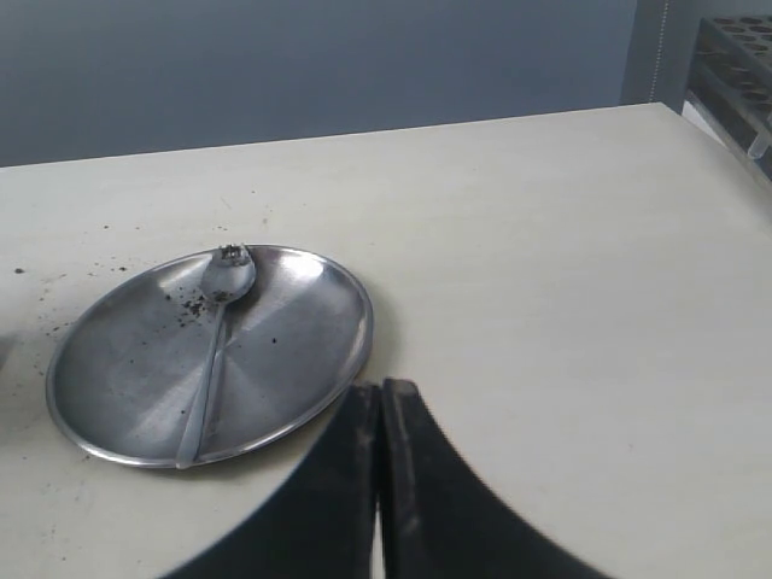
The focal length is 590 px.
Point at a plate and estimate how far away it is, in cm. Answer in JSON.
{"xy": [302, 326], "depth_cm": 41.0}
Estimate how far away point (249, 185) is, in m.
0.598
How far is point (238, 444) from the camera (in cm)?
33.1
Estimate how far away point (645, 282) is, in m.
0.427
